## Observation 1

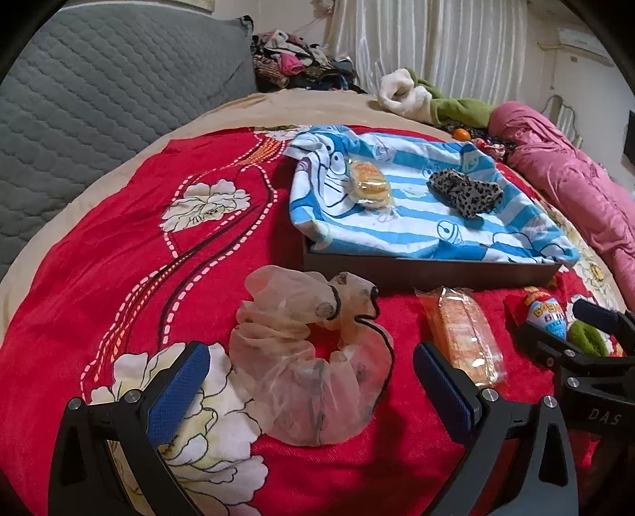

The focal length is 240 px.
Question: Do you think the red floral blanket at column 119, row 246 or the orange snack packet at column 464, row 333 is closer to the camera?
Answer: The orange snack packet

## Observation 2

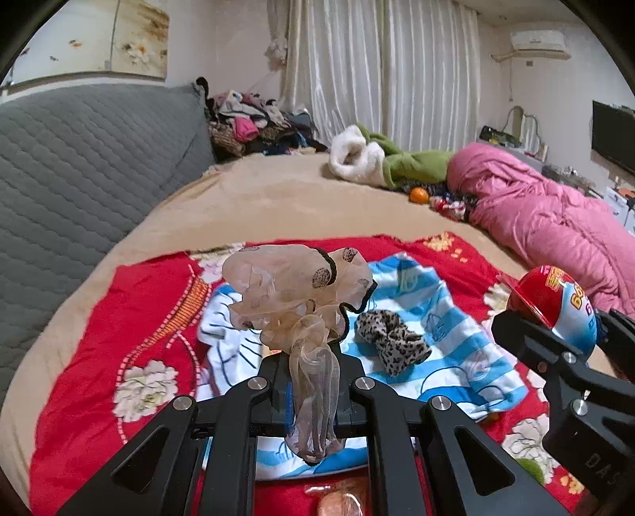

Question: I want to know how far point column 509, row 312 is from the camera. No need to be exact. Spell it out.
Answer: Nine centimetres

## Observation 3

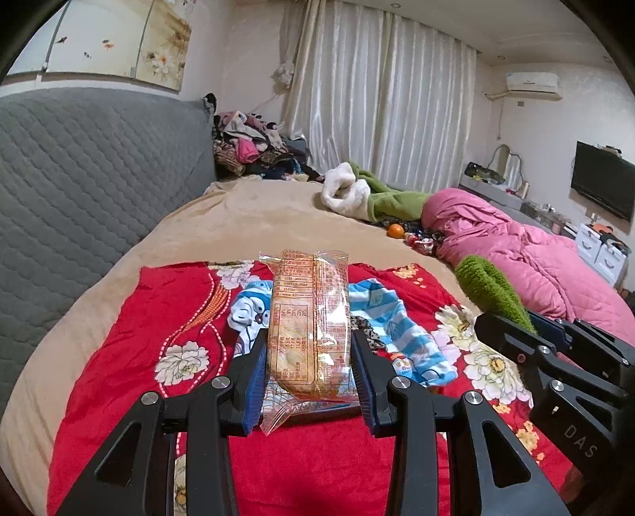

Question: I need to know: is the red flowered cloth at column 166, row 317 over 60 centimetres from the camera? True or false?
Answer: False

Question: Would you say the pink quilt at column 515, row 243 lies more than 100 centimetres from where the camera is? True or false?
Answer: False

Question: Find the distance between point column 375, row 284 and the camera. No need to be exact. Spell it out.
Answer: Forty-nine centimetres

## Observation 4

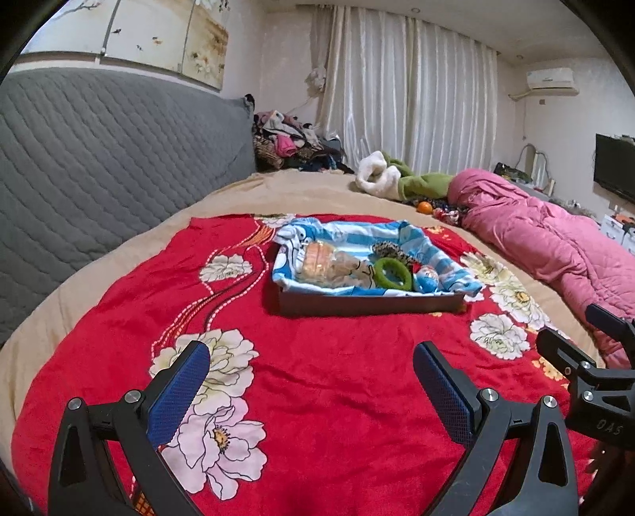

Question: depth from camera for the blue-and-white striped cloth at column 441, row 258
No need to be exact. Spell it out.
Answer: Forty-three centimetres

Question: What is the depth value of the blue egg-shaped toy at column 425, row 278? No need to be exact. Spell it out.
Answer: Thirty-seven centimetres

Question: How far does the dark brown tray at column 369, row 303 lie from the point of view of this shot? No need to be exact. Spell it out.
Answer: Thirty-four centimetres

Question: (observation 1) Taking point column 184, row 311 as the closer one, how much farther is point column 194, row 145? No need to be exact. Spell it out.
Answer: Twenty-three centimetres

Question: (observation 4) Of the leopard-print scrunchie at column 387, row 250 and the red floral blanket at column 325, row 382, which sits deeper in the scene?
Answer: The leopard-print scrunchie

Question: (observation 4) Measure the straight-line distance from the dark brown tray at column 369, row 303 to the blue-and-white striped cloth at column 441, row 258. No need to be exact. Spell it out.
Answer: Twenty centimetres

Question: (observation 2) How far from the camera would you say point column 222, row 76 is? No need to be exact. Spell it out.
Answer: One hundred seventy-four centimetres

